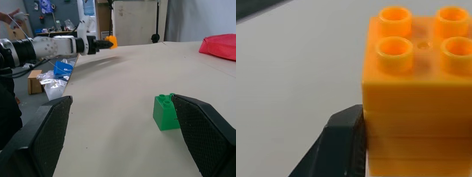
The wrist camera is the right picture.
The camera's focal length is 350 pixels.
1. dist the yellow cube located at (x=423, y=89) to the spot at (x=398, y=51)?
approximately 1.3 centimeters
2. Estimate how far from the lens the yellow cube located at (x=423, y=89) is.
approximately 8.2 centimeters
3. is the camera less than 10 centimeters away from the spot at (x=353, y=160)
yes
